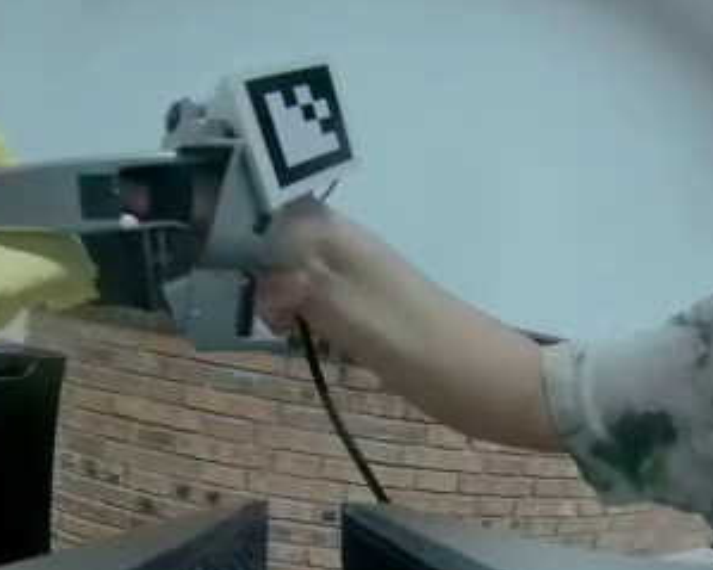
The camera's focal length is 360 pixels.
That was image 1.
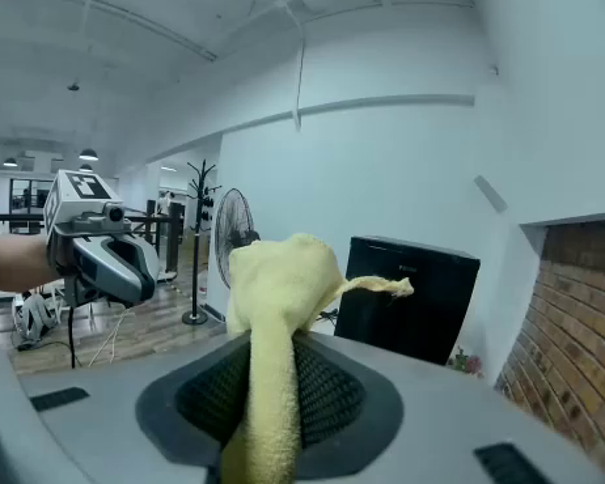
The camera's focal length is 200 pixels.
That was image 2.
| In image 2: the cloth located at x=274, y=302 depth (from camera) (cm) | 10.3 |
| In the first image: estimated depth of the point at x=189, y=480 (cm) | 73.3 |
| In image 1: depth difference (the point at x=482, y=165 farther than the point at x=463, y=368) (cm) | 62.6 |
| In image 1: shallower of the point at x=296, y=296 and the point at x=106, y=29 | point at x=296, y=296 |
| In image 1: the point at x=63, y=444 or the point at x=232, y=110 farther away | point at x=63, y=444 |
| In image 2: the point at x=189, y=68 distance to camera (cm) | 228.4 |
